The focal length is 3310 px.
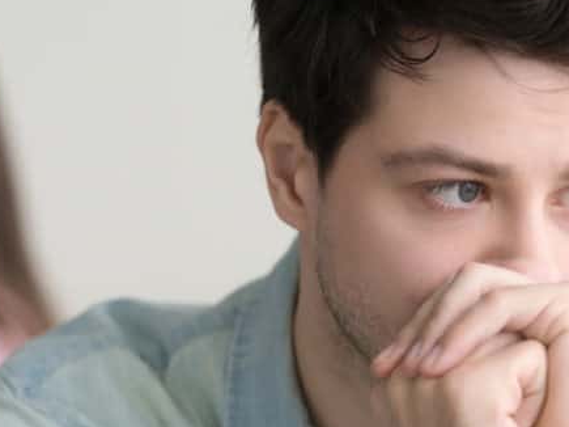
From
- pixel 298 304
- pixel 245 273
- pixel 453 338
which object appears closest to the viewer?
pixel 453 338

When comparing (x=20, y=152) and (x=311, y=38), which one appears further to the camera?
(x=20, y=152)

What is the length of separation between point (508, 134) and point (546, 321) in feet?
0.42

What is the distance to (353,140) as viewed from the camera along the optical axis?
95.1 inches

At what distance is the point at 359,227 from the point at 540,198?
19 centimetres

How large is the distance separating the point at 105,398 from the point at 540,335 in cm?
42

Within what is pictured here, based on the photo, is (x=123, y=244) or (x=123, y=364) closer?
(x=123, y=364)

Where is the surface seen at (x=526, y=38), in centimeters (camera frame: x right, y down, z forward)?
(16, -12, 220)

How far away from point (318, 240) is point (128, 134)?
8.89 feet

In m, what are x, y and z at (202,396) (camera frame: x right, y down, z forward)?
(-0.06, 0.14, 2.54)

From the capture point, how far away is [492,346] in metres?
2.19

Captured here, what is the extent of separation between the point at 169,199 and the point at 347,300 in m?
2.77

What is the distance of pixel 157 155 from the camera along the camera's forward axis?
516 centimetres

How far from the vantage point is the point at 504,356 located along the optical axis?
2.16 metres

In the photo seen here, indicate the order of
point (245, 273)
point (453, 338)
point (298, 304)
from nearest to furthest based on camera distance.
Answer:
point (453, 338) < point (298, 304) < point (245, 273)

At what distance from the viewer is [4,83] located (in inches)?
210

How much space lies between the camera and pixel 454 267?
2296mm

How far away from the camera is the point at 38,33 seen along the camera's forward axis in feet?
17.4

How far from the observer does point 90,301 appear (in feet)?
17.4

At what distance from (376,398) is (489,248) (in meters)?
0.13

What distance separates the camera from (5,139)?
450 cm

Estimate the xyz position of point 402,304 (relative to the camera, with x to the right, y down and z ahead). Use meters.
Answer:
(0.08, 0.06, 2.33)

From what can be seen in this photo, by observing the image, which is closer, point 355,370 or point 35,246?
point 355,370
